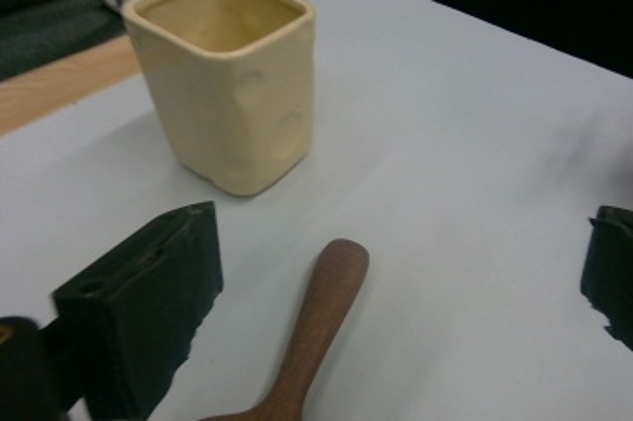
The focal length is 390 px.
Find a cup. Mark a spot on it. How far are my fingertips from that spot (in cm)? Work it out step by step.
Where the fingertips would meet: at (399, 232), depth ~ 11.4 cm
Cup: at (221, 42), depth ~ 25.4 cm
Forward = object depth - fingertip depth = 25.4 - 11.4 = 14.0 cm
Right of the fingertips ~ -10.4 cm
Down from the fingertips ~ -11.5 cm
Total distance = sqrt(forward**2 + right**2 + down**2) = sqrt(14.0**2 + (-10.4)**2 + (-11.5)**2) = 20.9 cm
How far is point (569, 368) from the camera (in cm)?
22.1
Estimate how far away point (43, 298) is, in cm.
21.1
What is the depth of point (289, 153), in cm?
26.9
